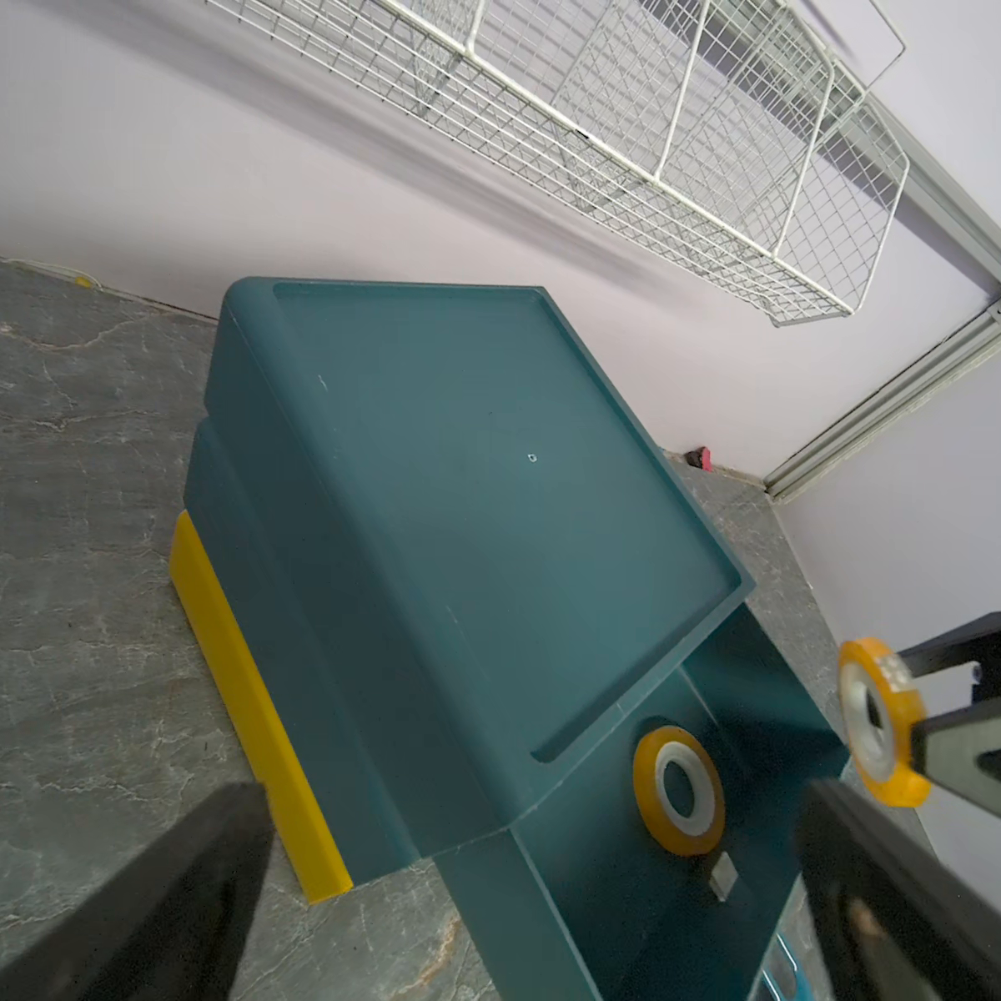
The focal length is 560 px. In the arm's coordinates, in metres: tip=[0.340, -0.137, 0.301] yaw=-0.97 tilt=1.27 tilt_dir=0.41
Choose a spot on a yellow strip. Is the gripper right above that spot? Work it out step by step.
Yellow strip: pixel (295, 811)
Spot straight below the gripper: (218, 966)
Gap right in the picture ~ 0.009 m
Gap up in the picture ~ 0.054 m
Picture right, in the arm's axes = (cos(yaw), sin(yaw)) = (cos(-0.97), sin(-0.97)) = (0.565, -0.825)
Picture up, in the arm's axes = (-sin(yaw), cos(yaw)) = (0.825, 0.565)
Move = gap right * picture right + gap up * picture up = 0.009 * (0.565, -0.825) + 0.054 * (0.825, 0.565) = (0.050, 0.023) m
Target = tip + move = (0.340, -0.137) + (0.050, 0.023) = (0.390, -0.114) m
Distance to move = sqrt(0.050**2 + 0.023**2) = 0.055 m
Lined up (within 0.02 m)? 0.055 >= 0.02, so no
